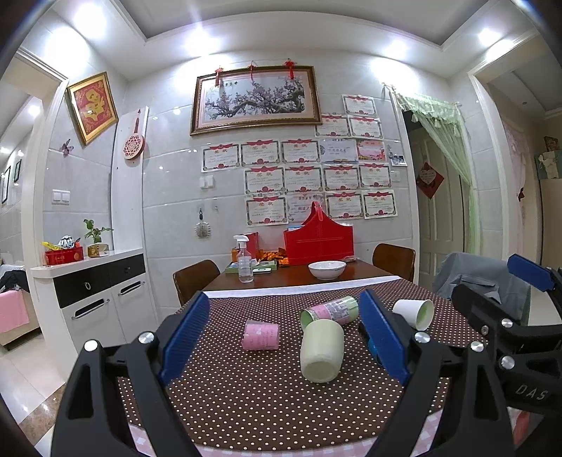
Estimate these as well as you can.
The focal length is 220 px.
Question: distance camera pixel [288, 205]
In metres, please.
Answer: Approximately 1.466 metres.

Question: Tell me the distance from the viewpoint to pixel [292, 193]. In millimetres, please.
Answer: Approximately 1463 millimetres.

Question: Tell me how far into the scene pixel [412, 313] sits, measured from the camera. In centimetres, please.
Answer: Approximately 39.2 centimetres.

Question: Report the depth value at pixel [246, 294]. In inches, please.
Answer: Approximately 31.2 inches.

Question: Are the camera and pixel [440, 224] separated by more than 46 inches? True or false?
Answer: True.

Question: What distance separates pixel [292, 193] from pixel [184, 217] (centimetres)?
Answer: Approximately 79.0 centimetres.

